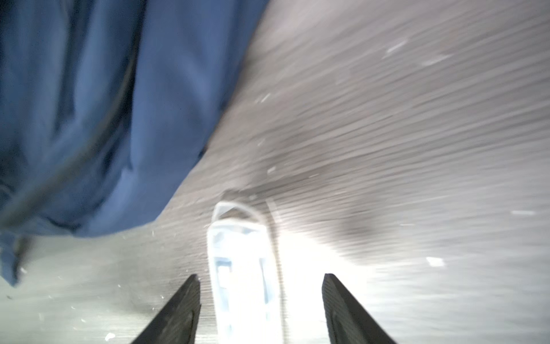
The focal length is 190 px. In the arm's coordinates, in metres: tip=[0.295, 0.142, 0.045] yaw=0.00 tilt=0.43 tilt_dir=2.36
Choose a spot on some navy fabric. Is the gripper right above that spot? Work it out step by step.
Navy fabric: pixel (62, 108)
Where the gripper would land: (285, 244)
Gap right in the picture ≈ -0.099 m
Gap up in the picture ≈ 0.079 m
Picture right, in the arm's axes = (cos(yaw), sin(yaw)) = (cos(0.00), sin(0.00)) = (1.000, 0.000)
Picture up, in the arm's axes = (-sin(yaw), cos(yaw)) = (0.000, 1.000)
Move = gap right × picture right + gap up × picture up = -0.099 × (1.000, 0.000) + 0.079 × (0.000, 1.000) = (-0.099, 0.079) m
Goal = tip + move = (0.295, 0.142) + (-0.099, 0.079) = (0.196, 0.221) m
Length of the move = √((-0.099)² + 0.079²) = 0.127 m
Lined up (within 0.02 m)? 0.127 ≥ 0.02, so no
